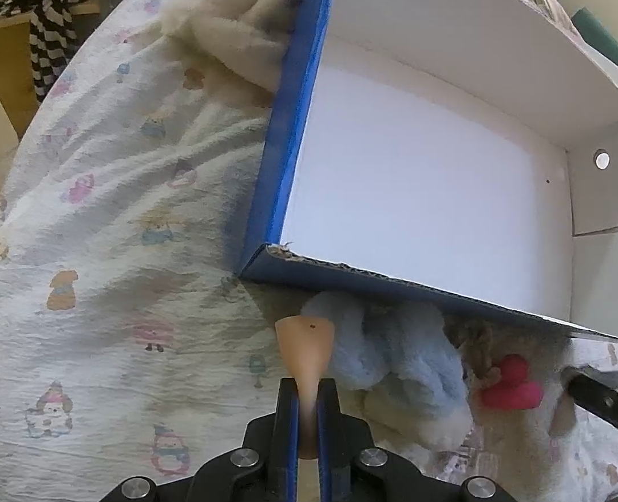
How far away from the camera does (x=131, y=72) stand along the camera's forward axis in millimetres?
230

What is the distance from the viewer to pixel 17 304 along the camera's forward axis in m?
0.150

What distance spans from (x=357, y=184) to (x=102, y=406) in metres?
0.216

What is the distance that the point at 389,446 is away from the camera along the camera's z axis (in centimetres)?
18.9

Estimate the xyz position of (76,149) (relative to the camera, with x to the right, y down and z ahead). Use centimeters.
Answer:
(-16.4, -7.8, 20.6)

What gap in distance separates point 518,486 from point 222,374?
247 mm

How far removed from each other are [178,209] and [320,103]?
0.132 metres

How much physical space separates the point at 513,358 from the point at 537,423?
7.5 cm

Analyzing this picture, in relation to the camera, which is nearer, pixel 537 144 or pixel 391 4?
pixel 391 4

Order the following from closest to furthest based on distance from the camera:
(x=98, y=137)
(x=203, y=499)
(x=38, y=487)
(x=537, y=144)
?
(x=203, y=499), (x=38, y=487), (x=98, y=137), (x=537, y=144)

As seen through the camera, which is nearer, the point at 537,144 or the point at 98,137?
the point at 98,137

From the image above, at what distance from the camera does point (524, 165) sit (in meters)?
0.302

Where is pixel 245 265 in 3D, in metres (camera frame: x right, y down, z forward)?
(-0.030, 0.007, 0.168)

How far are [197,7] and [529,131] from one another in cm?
34.4

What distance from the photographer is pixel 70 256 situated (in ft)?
0.576

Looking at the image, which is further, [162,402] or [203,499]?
[162,402]

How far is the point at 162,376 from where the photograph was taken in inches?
6.71

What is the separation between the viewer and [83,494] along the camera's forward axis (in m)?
0.121

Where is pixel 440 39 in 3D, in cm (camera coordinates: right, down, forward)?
(10.8, -18.0, 24.3)

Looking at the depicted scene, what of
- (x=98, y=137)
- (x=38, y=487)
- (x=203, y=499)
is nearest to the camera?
(x=203, y=499)

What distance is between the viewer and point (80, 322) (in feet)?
0.540

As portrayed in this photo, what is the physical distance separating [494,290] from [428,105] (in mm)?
169

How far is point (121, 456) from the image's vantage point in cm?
14.2
